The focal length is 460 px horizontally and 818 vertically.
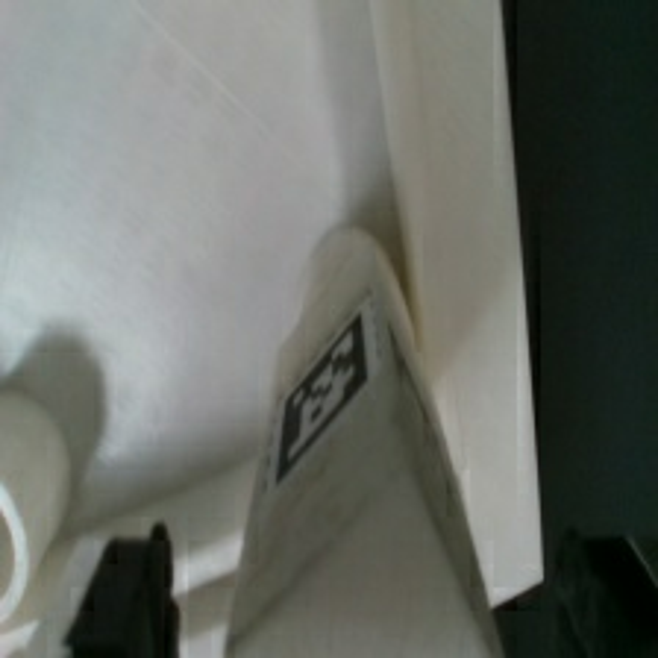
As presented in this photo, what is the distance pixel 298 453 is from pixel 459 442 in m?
0.065

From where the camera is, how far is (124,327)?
0.150m

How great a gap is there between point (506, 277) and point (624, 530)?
0.092m

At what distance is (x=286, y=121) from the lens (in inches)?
5.45

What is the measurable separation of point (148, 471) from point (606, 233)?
157 mm

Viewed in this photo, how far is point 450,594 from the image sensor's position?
2.47 inches

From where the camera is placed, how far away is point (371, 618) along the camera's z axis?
6.2 centimetres

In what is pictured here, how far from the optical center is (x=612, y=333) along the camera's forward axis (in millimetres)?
156

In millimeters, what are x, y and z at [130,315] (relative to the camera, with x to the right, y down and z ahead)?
(-65, -1, 149)

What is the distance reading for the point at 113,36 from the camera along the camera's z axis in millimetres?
133

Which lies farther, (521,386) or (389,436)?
(521,386)

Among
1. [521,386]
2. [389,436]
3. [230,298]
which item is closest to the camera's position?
[389,436]

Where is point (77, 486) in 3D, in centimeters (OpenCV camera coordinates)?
(-8.8, 3.1, 15.9)

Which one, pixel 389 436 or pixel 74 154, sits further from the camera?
pixel 74 154

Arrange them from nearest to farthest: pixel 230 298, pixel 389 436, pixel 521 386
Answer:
pixel 389 436, pixel 521 386, pixel 230 298

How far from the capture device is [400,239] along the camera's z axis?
0.478 feet

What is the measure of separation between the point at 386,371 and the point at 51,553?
0.137 meters

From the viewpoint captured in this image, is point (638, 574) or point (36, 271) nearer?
point (638, 574)

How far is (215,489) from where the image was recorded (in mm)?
155

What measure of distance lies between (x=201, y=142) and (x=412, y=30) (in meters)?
0.066

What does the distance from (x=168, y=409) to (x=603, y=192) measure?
0.145 meters

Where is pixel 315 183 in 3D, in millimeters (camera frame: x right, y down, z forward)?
(-6, -24, 142)

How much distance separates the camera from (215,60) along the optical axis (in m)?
0.135
